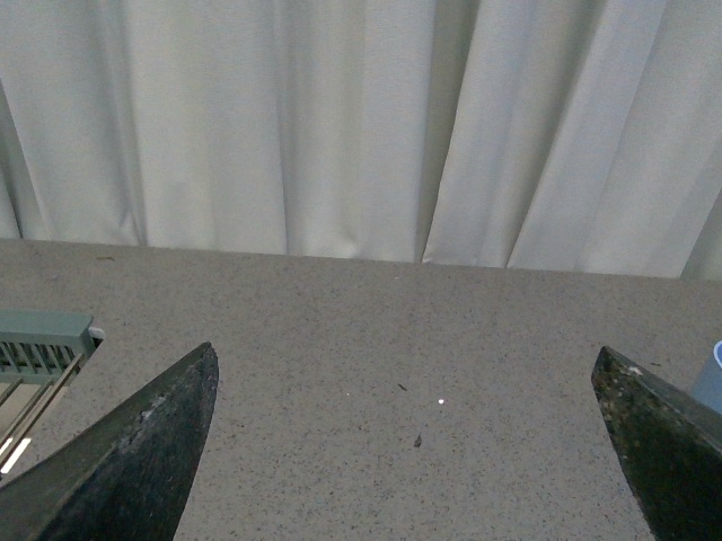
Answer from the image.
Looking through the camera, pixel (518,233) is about sixty-three centimetres away.
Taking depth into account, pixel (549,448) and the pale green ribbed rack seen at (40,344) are fifty-one centimetres apart.
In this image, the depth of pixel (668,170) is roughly fifty-eight centimetres.
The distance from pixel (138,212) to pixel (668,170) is seventy-two centimetres.
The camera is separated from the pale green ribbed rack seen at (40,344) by forty-five centimetres.
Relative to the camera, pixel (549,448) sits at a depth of forty-one centimetres.
